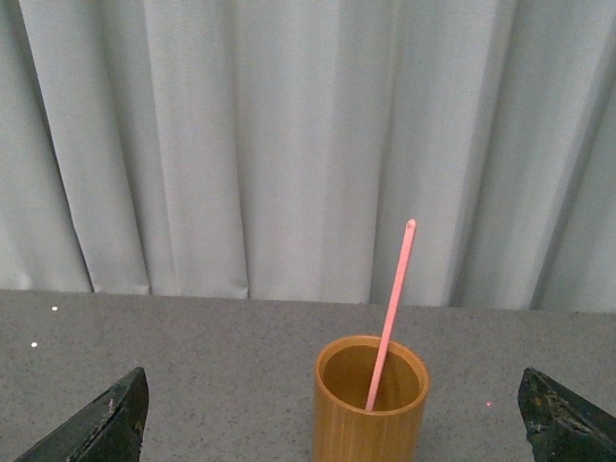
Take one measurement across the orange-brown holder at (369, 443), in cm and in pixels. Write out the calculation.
Real span ~ 7.5 cm
Edge pixels: (314, 428), (418, 431)
Apparent span = sqrt((418 - 314)**2 + (431 - 428)**2) = 104 px
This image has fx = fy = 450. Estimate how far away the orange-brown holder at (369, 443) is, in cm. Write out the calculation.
Depth = focal length * real span / apparent span = 450 * 7.5 / 104 = 32.5 cm
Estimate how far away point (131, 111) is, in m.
0.542
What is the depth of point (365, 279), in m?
0.622
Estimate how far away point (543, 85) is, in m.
0.508
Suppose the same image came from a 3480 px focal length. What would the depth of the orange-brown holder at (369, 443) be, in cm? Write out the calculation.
Depth = focal length * real span / apparent span = 3480 * 7.5 / 104 = 251.0 cm
